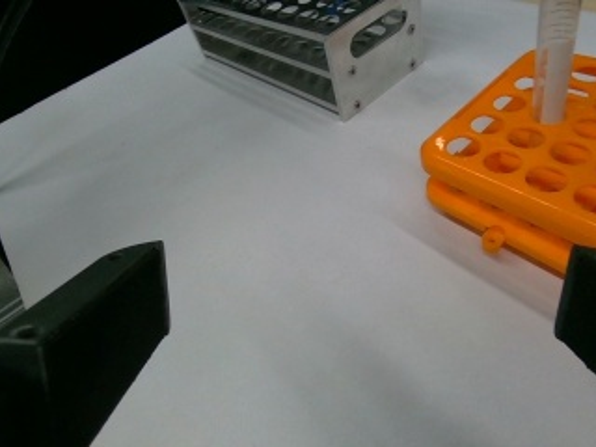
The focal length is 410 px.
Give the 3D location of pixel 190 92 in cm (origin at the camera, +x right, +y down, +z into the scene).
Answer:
(-11.4, -14.1, 43.8)

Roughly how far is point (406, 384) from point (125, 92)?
44.8cm

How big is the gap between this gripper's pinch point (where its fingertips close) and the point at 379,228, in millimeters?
147

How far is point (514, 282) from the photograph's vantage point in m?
0.207

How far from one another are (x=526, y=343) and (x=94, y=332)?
0.189m

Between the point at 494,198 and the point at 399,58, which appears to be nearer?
the point at 494,198

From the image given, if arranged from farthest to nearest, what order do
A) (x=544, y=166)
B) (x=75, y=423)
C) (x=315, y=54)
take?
(x=315, y=54)
(x=544, y=166)
(x=75, y=423)

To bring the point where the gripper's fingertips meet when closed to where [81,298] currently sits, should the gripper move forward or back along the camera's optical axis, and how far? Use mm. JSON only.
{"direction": "back", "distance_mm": 43}

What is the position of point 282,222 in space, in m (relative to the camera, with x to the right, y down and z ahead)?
(-0.010, -0.001, 0.280)

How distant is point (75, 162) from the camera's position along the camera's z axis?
40.5 centimetres

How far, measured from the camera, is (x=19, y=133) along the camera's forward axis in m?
0.481

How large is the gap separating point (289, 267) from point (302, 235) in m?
0.025

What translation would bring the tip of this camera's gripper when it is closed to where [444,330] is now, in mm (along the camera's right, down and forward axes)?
(59, 46, 90)

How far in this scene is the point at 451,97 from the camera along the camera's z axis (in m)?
0.319

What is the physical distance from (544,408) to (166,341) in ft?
0.653

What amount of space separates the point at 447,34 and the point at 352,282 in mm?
284

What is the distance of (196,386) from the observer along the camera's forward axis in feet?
0.720

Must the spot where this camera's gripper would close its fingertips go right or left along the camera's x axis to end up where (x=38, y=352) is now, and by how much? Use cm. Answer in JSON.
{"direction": "left", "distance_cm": 5.1}

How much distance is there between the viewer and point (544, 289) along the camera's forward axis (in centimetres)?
20.0

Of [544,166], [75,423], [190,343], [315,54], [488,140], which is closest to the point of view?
[75,423]

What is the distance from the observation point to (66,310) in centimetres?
6.6

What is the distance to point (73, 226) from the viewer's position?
34.2cm

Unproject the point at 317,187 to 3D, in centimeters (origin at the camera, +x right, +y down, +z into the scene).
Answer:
(1.5, -2.6, 29.4)

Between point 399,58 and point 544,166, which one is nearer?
point 544,166

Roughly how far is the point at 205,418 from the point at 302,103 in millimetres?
269

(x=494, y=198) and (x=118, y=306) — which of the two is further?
(x=494, y=198)

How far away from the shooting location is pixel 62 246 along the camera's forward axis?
1.075ft
